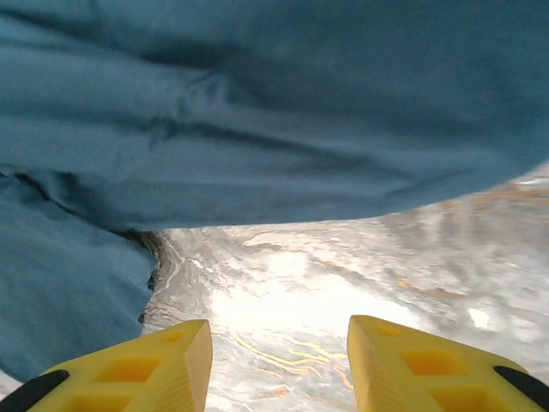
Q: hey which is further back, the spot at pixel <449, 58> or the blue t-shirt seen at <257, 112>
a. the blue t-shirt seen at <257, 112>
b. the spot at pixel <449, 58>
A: a.
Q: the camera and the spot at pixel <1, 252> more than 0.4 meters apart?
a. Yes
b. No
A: b.
